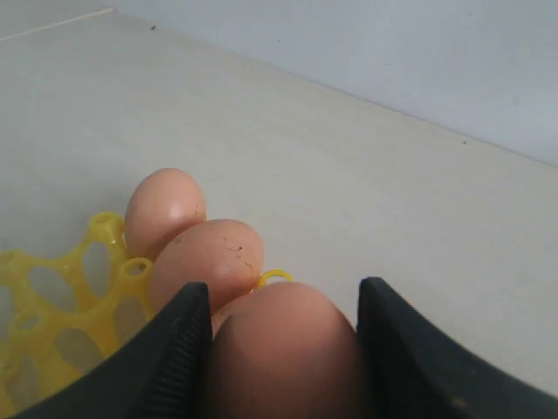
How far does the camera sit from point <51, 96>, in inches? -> 17.8
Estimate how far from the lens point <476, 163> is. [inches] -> 14.1
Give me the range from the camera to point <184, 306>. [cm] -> 10.0
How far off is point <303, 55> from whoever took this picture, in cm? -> 46.9
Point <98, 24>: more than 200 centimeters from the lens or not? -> No
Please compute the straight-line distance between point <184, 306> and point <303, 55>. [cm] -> 41.1
